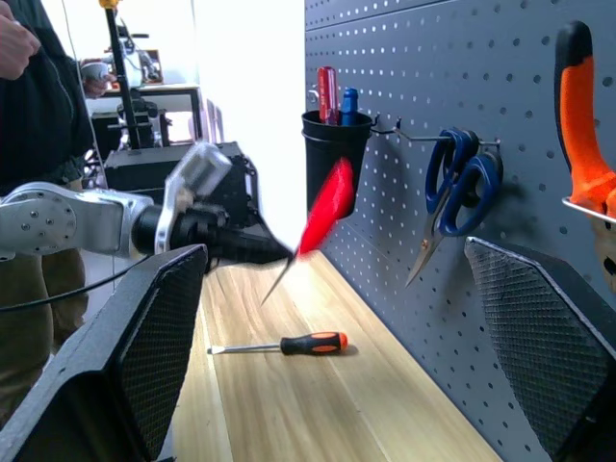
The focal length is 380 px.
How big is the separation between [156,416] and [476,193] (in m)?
0.289

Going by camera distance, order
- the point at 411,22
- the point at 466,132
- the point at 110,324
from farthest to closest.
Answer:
the point at 411,22
the point at 466,132
the point at 110,324

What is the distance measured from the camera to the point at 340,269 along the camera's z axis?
0.687 meters

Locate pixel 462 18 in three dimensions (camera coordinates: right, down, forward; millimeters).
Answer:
(131, -174, 311)

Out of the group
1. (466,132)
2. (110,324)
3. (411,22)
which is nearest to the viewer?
(110,324)

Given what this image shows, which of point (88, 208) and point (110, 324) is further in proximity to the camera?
point (88, 208)

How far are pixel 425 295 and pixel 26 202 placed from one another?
0.410 m

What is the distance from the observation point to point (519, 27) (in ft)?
0.867

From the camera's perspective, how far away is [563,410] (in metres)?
0.067

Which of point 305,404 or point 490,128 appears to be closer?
point 490,128

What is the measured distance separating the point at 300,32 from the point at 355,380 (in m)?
0.581

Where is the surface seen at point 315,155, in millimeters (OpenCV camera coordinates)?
(12, -82, 420)

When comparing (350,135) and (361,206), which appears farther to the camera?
(361,206)

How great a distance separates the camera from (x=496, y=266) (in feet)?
0.299

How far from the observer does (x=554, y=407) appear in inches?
2.75

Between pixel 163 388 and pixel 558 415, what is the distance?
7.4cm

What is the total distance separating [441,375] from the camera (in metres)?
0.435

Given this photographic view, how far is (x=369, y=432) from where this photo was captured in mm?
375

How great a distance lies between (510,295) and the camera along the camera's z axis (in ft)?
0.278

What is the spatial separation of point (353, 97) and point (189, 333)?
0.400 meters

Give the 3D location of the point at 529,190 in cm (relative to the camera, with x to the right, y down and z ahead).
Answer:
(16.5, -2.9, 27.6)

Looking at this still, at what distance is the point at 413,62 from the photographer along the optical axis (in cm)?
38.1

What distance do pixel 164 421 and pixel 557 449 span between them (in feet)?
0.242
